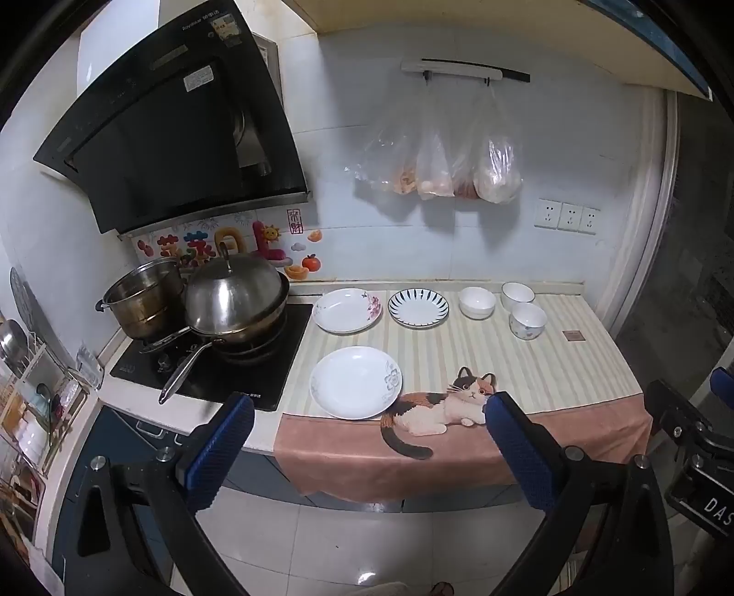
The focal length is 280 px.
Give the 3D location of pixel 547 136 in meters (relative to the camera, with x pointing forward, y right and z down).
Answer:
(0.532, 0.482, -0.474)

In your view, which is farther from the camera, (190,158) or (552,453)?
(190,158)

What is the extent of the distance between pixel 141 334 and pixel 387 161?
0.845 metres

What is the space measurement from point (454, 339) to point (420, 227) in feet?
1.069

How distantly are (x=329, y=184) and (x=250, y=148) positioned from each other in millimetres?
239

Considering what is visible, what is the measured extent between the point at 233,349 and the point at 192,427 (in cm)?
22.4

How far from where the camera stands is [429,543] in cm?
83.4

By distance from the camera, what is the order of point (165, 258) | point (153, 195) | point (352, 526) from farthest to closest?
point (352, 526) > point (165, 258) > point (153, 195)

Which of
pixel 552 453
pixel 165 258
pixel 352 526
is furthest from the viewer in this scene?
pixel 352 526

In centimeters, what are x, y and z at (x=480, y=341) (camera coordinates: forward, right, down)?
(70.0, 29.5, 7.6)

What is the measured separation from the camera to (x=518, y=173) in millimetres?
523

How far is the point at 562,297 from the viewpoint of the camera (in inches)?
32.42

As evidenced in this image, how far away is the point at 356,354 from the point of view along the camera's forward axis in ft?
2.259

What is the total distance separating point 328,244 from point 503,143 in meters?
0.558

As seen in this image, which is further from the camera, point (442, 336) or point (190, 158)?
point (442, 336)

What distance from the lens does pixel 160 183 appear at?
1.677 ft

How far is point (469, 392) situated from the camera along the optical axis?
22.79 inches

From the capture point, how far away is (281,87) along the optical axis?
1.708 feet

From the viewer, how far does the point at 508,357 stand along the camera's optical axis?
25.45 inches

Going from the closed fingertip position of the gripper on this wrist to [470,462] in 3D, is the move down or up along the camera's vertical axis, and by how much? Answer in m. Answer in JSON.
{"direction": "down", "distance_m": 0.255}

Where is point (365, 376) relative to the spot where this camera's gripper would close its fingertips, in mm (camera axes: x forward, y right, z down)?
(510, -6, 112)

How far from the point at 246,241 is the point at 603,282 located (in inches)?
48.09

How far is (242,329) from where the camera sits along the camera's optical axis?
23.12 inches

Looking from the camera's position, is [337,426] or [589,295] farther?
[589,295]

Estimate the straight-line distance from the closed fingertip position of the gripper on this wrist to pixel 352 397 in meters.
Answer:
0.489

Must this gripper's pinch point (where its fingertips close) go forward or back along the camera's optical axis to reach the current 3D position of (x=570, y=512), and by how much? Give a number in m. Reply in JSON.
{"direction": "back", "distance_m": 0.086}

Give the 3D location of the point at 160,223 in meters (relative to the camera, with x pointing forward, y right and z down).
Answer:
(0.711, -0.686, -0.293)
